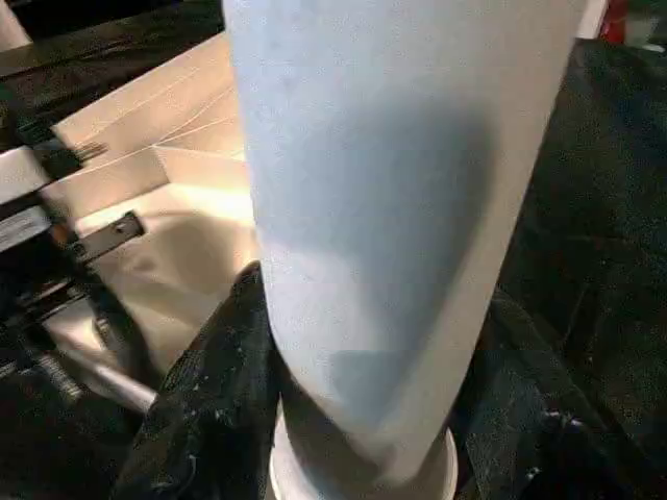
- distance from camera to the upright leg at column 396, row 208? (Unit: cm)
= 5.0
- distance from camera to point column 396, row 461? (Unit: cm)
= 8.4
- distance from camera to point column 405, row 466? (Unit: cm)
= 8.6
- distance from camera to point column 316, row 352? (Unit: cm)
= 6.8
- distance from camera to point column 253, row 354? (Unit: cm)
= 6.9
